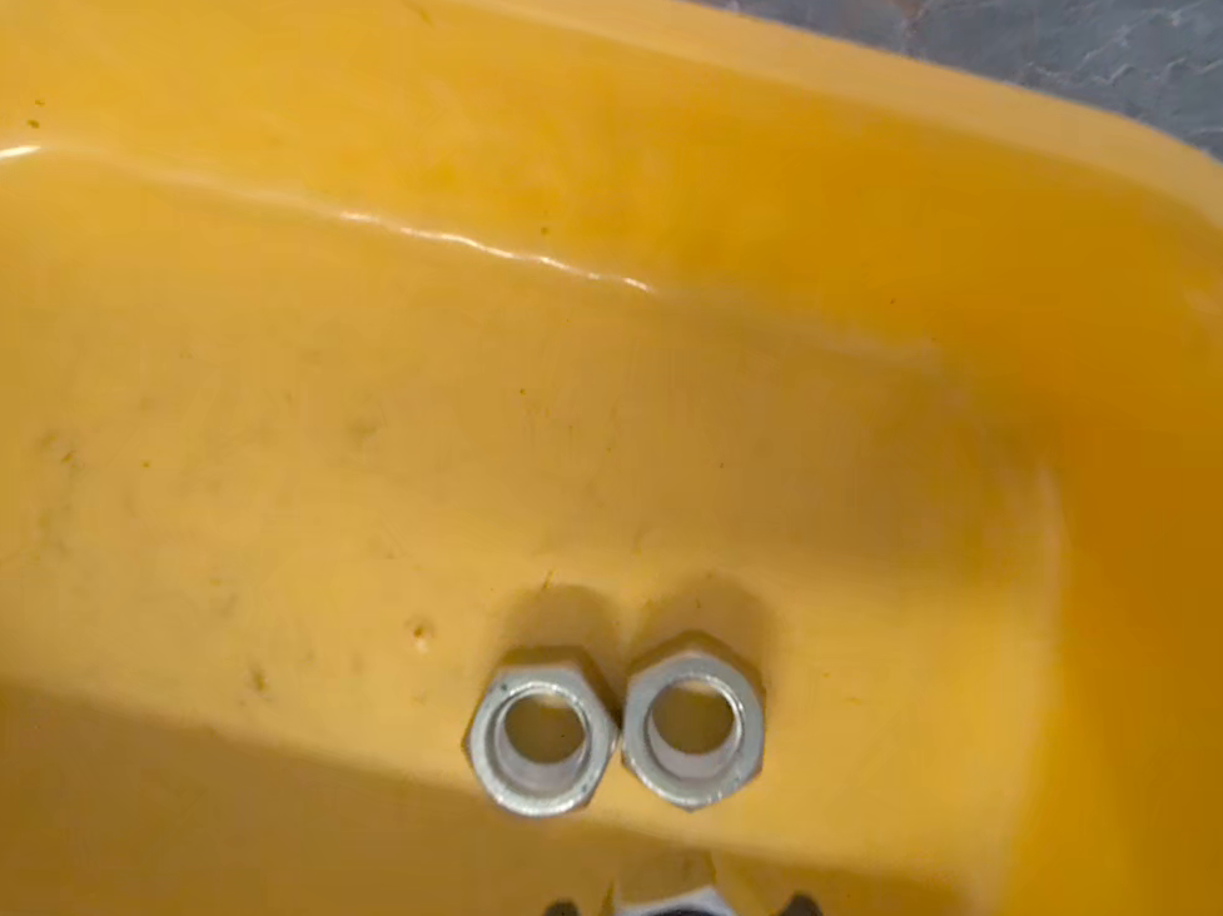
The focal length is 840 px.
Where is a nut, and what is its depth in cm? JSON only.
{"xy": [540, 782], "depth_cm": 14.5}
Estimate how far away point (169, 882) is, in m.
0.149
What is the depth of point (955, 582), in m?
0.149
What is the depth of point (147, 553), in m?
0.147
